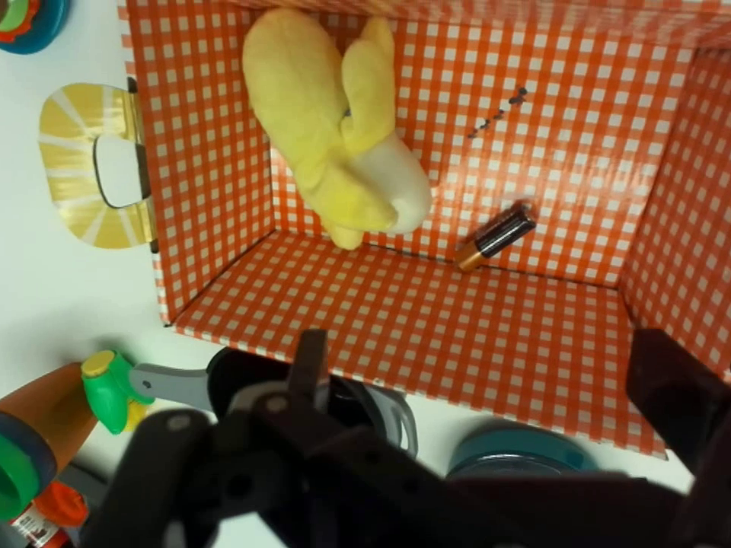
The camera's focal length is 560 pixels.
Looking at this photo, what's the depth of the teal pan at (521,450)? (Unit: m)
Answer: 0.373
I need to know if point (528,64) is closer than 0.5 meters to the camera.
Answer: yes
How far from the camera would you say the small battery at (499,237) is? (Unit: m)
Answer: 0.310
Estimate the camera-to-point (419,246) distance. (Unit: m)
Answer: 0.341
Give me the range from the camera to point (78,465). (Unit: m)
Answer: 0.576
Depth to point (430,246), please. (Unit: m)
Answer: 0.338
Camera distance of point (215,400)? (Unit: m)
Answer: 0.341
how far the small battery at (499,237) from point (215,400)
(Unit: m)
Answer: 0.194
